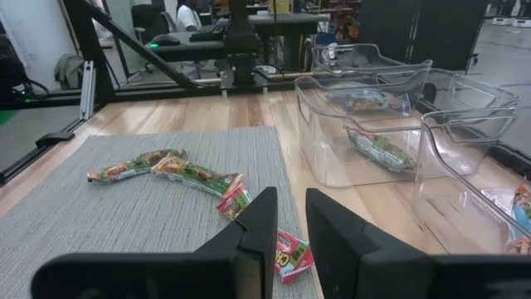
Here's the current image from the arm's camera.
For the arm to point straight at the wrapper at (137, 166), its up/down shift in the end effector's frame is 10.5 centimetres down.
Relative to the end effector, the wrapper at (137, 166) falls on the left.
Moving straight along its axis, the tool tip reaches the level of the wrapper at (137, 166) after 26.6 centimetres.
